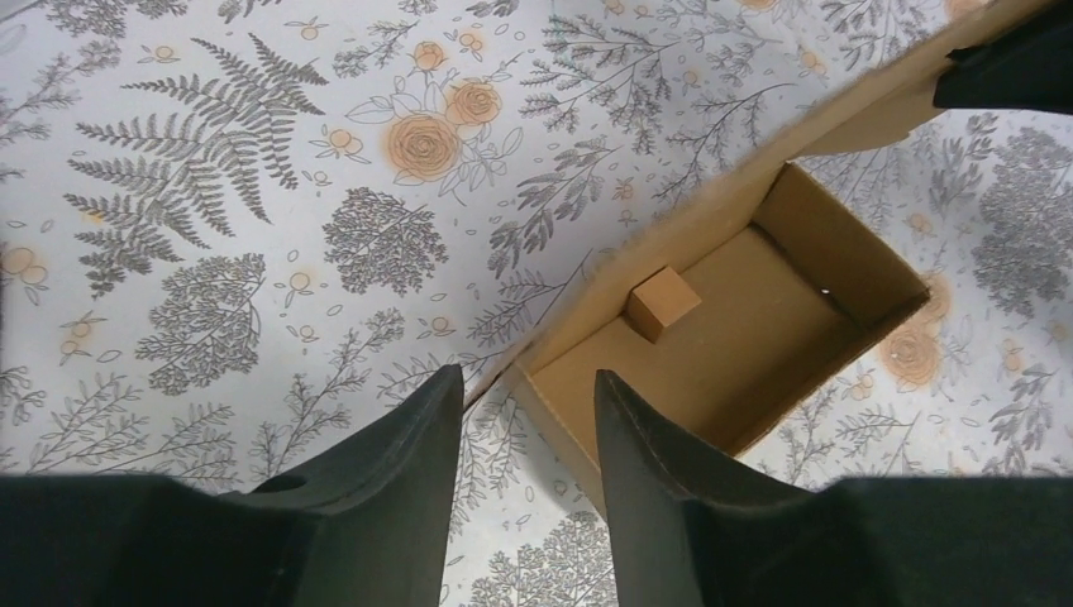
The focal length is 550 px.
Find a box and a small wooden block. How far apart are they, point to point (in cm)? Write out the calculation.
Box: at (806, 290), depth ≈ 31.3 cm
Small wooden block: at (664, 297), depth ≈ 27.4 cm
Difference in the image plane ≈ 9.1 cm
Depth difference = 31.3 - 27.4 = 3.9 cm
Distance = √(difference in the image plane² + depth difference²) = √(9.1² + 3.9²) = 9.9 cm
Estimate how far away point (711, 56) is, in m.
0.35
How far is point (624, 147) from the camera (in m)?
0.32
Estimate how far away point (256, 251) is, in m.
0.27
